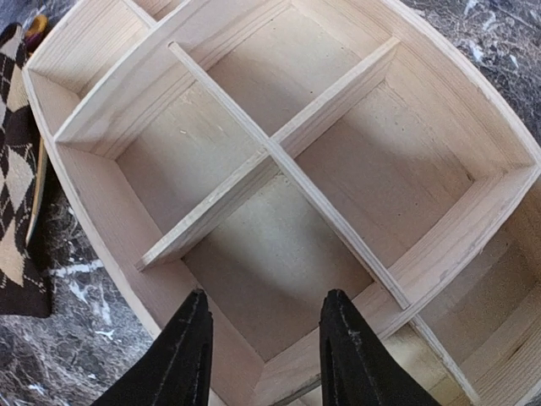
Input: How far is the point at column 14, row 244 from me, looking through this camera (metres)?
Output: 0.146 metres
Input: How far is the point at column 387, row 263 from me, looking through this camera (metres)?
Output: 0.132 metres
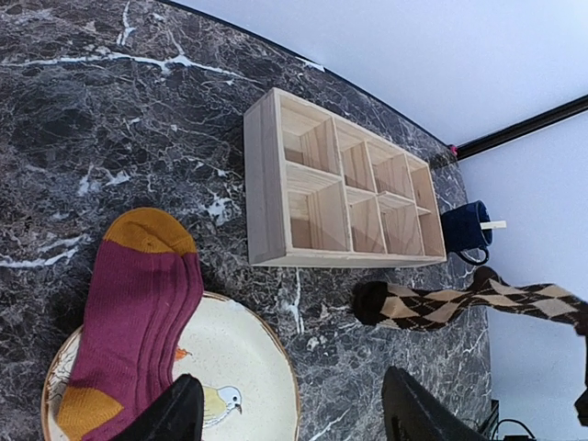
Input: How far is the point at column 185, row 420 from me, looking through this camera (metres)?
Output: 0.072 metres
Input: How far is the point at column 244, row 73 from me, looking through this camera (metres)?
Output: 0.336 metres
